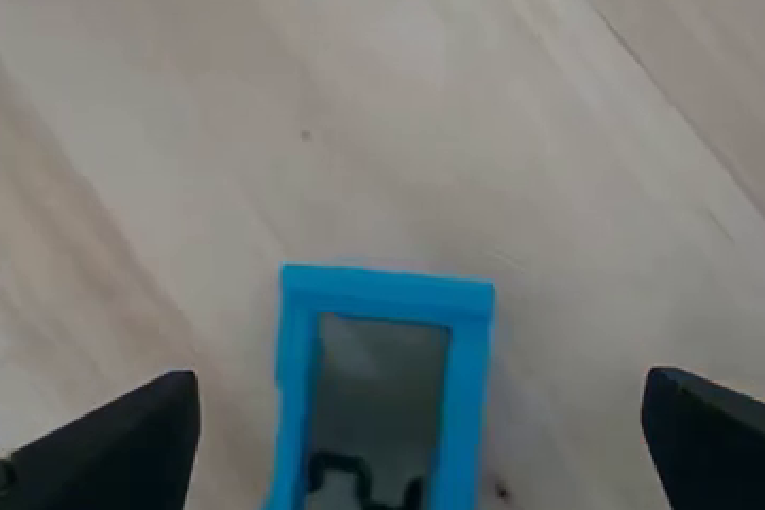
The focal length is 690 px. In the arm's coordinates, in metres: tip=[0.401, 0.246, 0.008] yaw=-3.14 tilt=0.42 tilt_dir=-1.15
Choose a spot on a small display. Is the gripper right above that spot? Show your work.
Small display: at (379, 364)
Spot straight below the gripper: (434, 396)
Offset right in the image ≈ -0.009 m
Offset up in the image ≈ 0.005 m
Image right, in the arm's axes = (cos(yaw), sin(yaw)) = (cos(-3.14), sin(-3.14)) = (-1.000, -0.002)
Image up, in the arm's axes = (-sin(yaw), cos(yaw)) = (0.002, -1.000)
Move = offset right · image right + offset up · image up = -0.009 · (-1.000, -0.002) + 0.005 · (0.002, -1.000) = (0.009, -0.005) m
New position = tip + move = (0.401, 0.246) + (0.009, -0.005) = (0.410, 0.241) m
Distance to move = √(0.009² + (-0.005)²) = 0.010 m
Lined up (within 0.02 m)? 0.010 < 0.02, so yes
